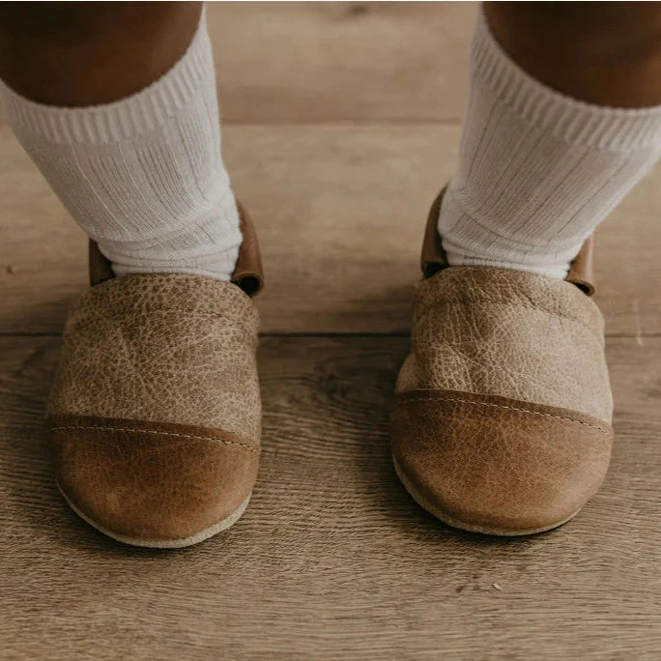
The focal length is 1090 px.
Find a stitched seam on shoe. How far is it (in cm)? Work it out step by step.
Position in the image: (506, 407)
Edges: (402, 393), (611, 434)
Span in pixels = √((611 − 402)² + (434 − 393)²) = 213 px
Real span ≈ 6.5 cm
Depth = focal length × real span / span in pixels = 1090 × 6.5 / 213 = 33.3 cm
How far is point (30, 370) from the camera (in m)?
0.377
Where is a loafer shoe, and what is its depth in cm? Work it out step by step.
Position in the image: (502, 396)
Edges: (441, 193), (507, 532)
Span in pixels = √((507 − 441)² + (532 − 193)²) = 345 px
Real span ≈ 10.6 cm
Depth = focal length × real span / span in pixels = 1090 × 10.6 / 345 = 33.5 cm
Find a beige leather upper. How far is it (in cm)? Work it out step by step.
Position in the image: (509, 340)
Edges: (413, 319), (604, 361)
Span in pixels = √((604 − 413)² + (361 − 319)²) = 196 px
Real span ≈ 6.1 cm
Depth = focal length × real span / span in pixels = 1090 × 6.1 / 196 = 33.9 cm
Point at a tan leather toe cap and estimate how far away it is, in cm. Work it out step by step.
Position in the image: (498, 459)
Edges: (393, 444), (604, 474)
Span in pixels = √((604 − 393)² + (474 − 444)²) = 213 px
Real span ≈ 6.4 cm
Depth = focal length × real span / span in pixels = 1090 × 6.4 / 213 = 32.8 cm
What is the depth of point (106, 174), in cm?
29.9
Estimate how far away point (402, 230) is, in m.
0.418
